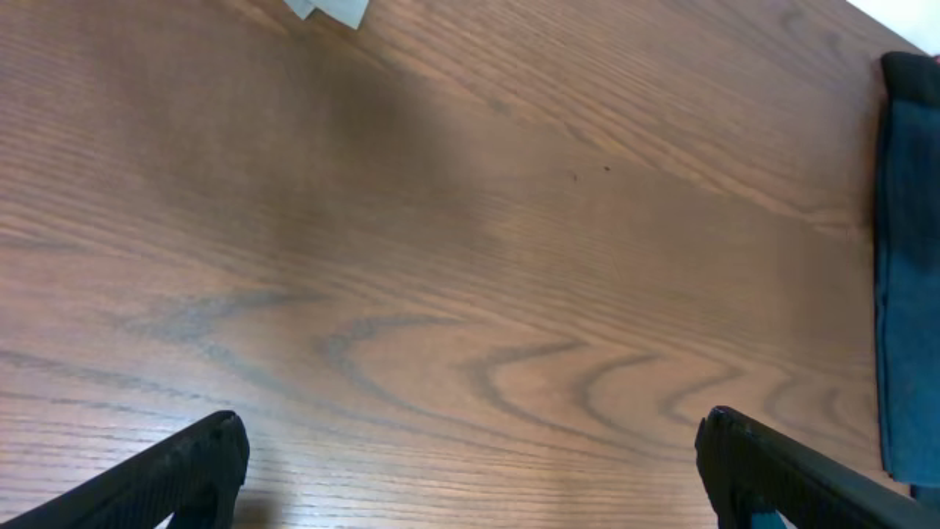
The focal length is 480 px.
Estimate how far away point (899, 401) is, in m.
0.569
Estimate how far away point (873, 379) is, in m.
0.566
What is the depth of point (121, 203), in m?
0.290
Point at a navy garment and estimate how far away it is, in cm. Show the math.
Pixel: (908, 146)
Edge pixels: (907, 55), (907, 482)
Span in the image = 482 - 55 = 427 px
Real span ~ 56.7 cm
Depth = focal length * real span / span in the image = 480 * 56.7 / 427 = 63.7 cm
